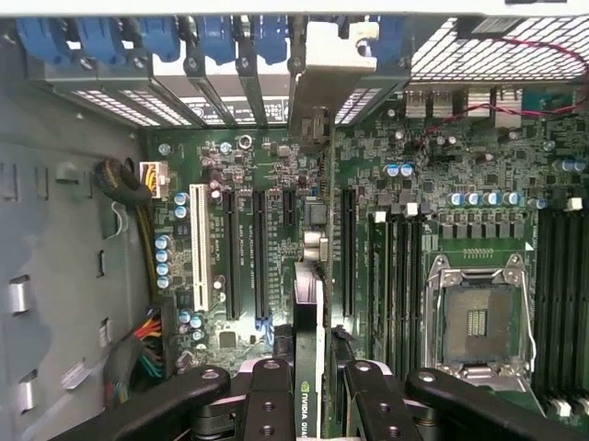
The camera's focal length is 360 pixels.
Give me the range from the camera to the empty CPU socket at pixel (479, 322).
A. 13 centimeters B. 26 centimeters
B
Which would the camera see as farther away: pixel (57, 154) or the motherboard at pixel (442, 155)?
A. the motherboard at pixel (442, 155) B. pixel (57, 154)
A
Would pixel (26, 106) be more than 22 centimeters from the camera in this shot?
A. Yes B. No
B
please estimate depth for pixel (299, 229)
A. 26 centimeters B. 13 centimeters
A
What's the depth to pixel (486, 199)?
A. 54 centimeters B. 25 centimeters
B
Which is farther from the spot the photo was taken from, pixel (535, 96) or pixel (43, 51)?
A. pixel (535, 96) B. pixel (43, 51)
A
Next, the distance between the motherboard at pixel (442, 155) and pixel (486, 199).
A. 2 centimeters B. 4 centimeters
B
How much is the distance from pixel (57, 154) to the empty CPU socket at pixel (479, 322)?
A. 28 centimeters B. 56 centimeters C. 111 centimeters
A
